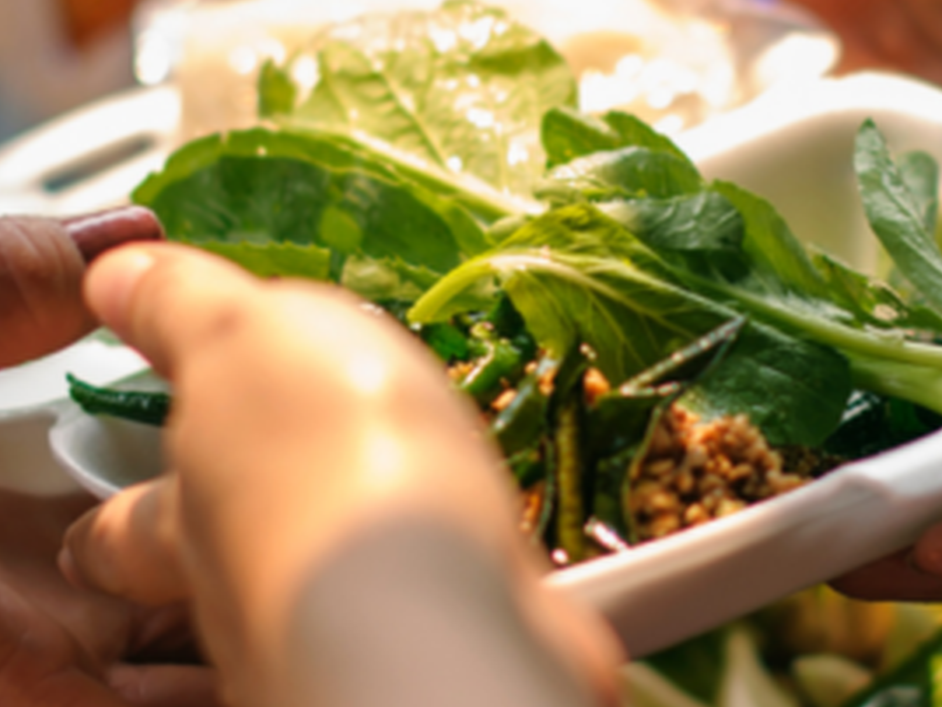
<question>What depth would a depth sensor at the camera report for the green vegetable pile at pixel column 565, row 285? Measure in meters. Just the number.</question>
<answer>0.470</answer>
